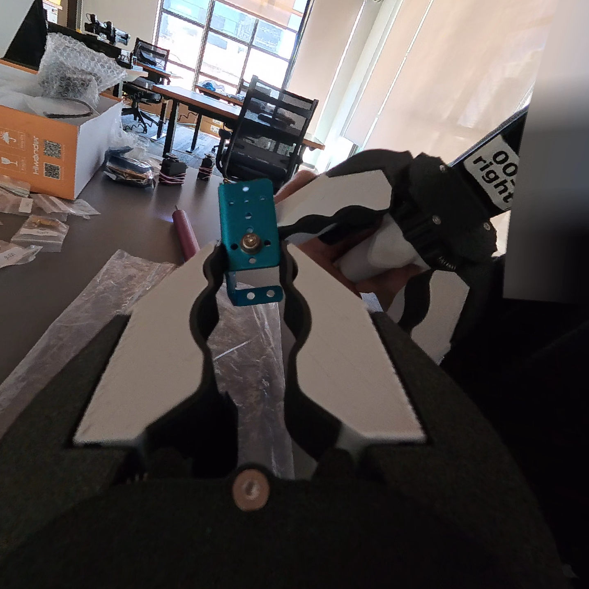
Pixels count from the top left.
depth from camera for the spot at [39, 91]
Approximately 46.3 cm.

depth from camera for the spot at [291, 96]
Approximately 200.6 cm.

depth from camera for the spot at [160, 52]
Approximately 373.2 cm.

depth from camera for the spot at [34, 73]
Approximately 49.3 cm.

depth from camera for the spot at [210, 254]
Approximately 11.8 cm.

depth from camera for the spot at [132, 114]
Approximately 398.7 cm.

